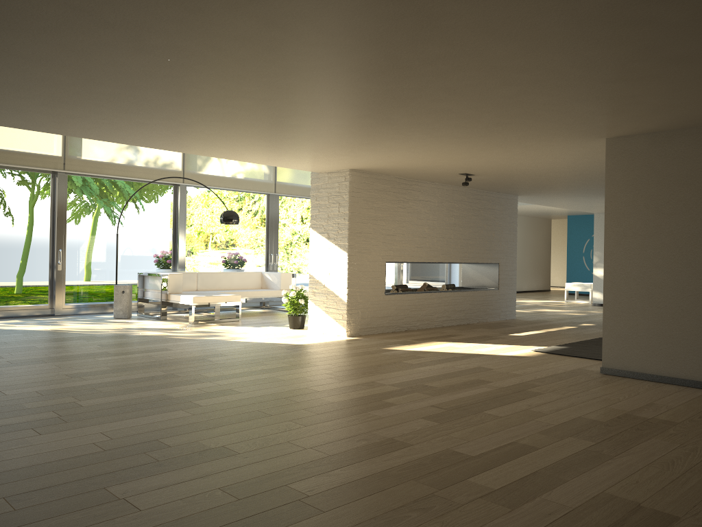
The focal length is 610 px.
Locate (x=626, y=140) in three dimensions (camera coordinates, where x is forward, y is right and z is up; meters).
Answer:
(4.92, 2.23, 0.93)

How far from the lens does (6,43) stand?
3010 mm

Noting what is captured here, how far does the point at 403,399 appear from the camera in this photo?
158 inches

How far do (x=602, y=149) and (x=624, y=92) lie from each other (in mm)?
2011

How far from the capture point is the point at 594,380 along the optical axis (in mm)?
4751

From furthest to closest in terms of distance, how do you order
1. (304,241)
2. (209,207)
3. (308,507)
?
(304,241)
(209,207)
(308,507)

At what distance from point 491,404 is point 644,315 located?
1.75 meters

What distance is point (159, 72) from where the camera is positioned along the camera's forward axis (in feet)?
11.3

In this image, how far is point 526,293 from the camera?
17261 mm

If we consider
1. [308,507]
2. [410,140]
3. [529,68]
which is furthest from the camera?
[410,140]

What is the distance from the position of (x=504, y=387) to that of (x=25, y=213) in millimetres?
7214

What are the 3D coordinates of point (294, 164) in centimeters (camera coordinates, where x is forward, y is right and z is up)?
(679, -63, 102)

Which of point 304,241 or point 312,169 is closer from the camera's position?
point 312,169

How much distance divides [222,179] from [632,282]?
7.36 meters

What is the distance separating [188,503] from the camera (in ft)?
7.43

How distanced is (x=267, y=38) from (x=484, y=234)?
663 centimetres

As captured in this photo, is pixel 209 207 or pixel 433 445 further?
pixel 209 207

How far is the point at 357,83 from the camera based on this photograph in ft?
11.8

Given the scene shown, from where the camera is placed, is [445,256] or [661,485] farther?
[445,256]

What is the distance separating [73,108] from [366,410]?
294cm

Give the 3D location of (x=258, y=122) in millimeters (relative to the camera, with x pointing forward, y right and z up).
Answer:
(4689, -711, 1026)

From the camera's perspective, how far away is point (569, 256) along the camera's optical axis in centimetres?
1681

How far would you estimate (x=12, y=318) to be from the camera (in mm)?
8377
